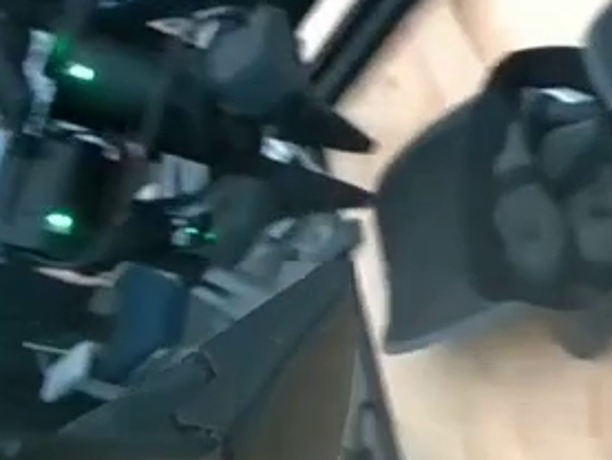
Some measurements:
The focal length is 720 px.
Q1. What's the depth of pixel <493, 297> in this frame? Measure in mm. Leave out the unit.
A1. 416

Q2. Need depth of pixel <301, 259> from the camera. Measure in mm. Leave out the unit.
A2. 713

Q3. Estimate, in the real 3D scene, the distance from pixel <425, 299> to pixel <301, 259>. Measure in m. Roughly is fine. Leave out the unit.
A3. 0.26

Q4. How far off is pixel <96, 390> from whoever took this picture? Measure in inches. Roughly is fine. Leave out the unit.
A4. 88

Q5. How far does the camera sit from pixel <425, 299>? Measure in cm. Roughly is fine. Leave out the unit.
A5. 47

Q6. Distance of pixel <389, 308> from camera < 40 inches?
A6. Yes.

